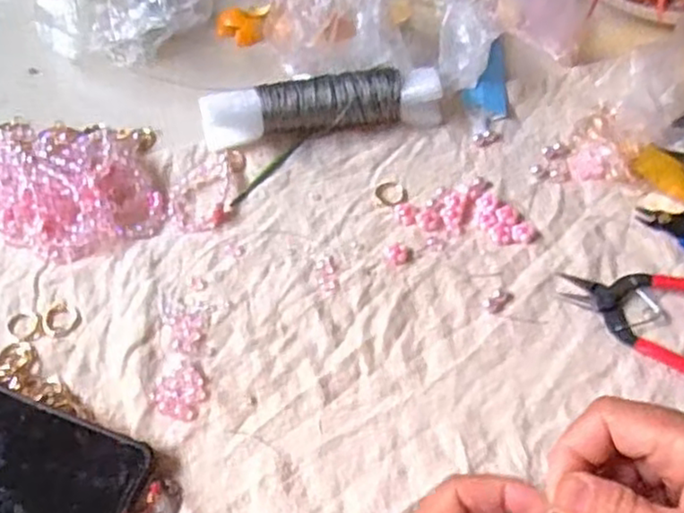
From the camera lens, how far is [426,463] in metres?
0.39

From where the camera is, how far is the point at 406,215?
484 millimetres

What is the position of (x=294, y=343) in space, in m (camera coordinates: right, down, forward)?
(-0.030, 0.055, 0.437)

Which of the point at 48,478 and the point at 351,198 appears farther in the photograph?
the point at 351,198

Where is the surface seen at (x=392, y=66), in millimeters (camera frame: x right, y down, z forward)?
(39, -149, 537)

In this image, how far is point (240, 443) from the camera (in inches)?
15.89

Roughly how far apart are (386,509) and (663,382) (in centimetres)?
17.8

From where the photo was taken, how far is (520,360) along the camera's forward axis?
1.379ft

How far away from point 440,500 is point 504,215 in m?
0.23

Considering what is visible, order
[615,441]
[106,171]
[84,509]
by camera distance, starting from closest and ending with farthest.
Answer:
1. [615,441]
2. [84,509]
3. [106,171]

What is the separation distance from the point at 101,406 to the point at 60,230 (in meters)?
0.14

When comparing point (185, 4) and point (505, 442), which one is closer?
point (505, 442)

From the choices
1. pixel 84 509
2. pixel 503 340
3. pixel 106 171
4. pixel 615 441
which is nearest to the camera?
pixel 615 441

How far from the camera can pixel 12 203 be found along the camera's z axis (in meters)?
0.49

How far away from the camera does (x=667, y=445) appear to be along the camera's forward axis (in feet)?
0.88

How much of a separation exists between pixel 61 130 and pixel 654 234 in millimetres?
444

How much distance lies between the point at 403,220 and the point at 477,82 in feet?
0.46

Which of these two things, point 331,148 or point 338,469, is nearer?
point 338,469

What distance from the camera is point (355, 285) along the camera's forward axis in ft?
1.50

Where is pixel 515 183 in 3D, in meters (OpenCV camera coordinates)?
(0.125, -0.053, 0.496)

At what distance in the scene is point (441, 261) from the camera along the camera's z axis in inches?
18.24

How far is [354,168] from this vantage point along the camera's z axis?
0.51 meters

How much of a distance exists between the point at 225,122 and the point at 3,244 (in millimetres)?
183
